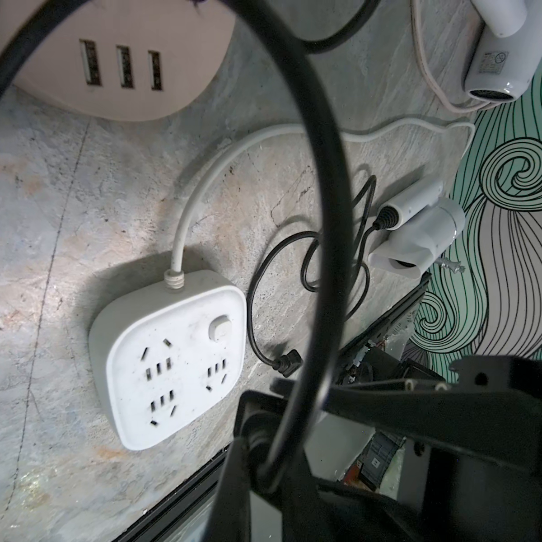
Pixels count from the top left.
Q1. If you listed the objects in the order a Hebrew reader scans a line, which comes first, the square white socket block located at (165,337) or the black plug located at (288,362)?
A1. the black plug

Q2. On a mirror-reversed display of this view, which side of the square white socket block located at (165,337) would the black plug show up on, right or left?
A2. left

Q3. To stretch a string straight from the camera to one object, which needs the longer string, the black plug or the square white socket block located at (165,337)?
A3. the black plug

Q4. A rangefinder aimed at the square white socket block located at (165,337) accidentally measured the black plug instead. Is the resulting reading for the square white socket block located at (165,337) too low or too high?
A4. too high

